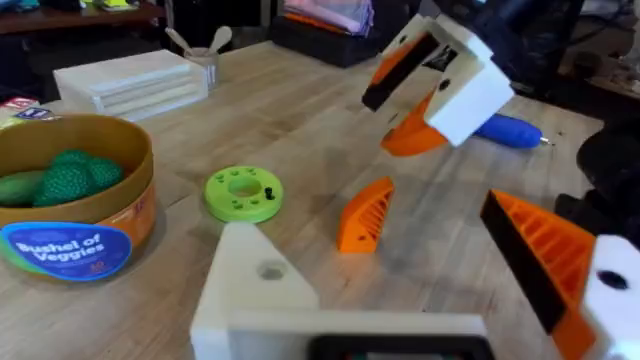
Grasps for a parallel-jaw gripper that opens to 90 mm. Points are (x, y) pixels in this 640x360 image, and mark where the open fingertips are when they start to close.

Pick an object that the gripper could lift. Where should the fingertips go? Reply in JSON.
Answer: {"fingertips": [[331, 211], [408, 206]]}

